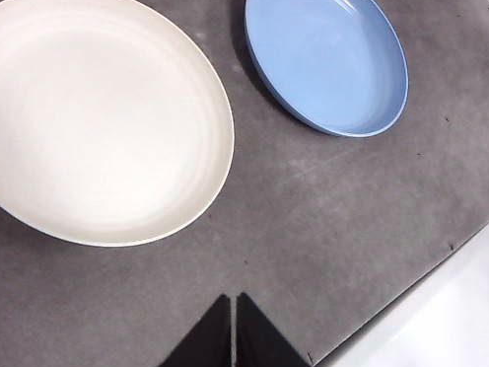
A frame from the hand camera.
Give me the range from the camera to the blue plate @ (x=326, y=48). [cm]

47.9 cm

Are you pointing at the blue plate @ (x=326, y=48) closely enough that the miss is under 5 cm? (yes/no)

no

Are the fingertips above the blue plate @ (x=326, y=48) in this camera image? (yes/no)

no

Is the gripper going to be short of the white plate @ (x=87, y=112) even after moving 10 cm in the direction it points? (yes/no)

yes

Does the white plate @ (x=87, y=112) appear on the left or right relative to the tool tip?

left

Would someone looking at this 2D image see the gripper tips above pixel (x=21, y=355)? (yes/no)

yes

